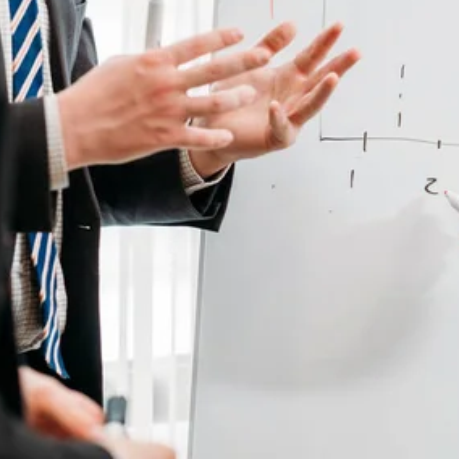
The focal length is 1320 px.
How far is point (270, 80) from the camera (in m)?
1.426
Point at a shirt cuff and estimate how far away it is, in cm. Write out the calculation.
Pixel: (55, 144)
Edge pixels: (50, 94), (60, 189)
Apparent span = √((60 − 50)² + (189 − 94)²) = 96 px
Physical span ≈ 8.5 cm
Distance from the camera = focal length × physical span ÷ apparent span = 1320 × 8.5 ÷ 96 = 116.9 cm
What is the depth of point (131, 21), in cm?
156.3
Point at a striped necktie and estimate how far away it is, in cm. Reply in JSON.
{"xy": [23, 67], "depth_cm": 132.4}
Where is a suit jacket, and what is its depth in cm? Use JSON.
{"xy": [86, 186], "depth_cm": 138.8}
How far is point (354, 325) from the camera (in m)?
1.531
